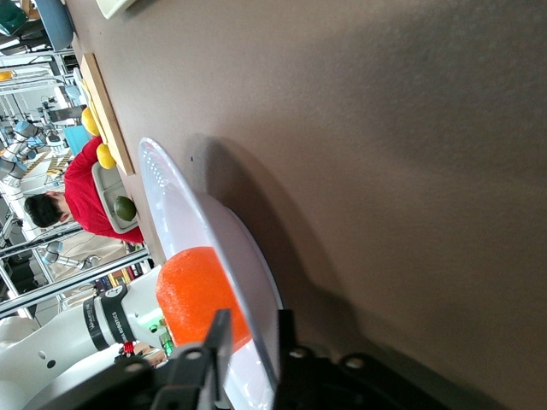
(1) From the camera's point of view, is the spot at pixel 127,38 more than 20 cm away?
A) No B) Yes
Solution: B
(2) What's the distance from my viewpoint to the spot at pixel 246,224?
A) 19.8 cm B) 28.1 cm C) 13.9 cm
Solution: A
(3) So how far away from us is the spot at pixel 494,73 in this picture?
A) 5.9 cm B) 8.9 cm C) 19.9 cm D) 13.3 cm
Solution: A
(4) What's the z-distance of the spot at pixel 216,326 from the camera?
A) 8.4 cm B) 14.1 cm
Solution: B
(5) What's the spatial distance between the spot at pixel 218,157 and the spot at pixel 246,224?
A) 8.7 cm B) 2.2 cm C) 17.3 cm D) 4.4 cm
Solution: D
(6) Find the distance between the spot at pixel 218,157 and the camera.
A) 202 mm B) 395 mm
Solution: A
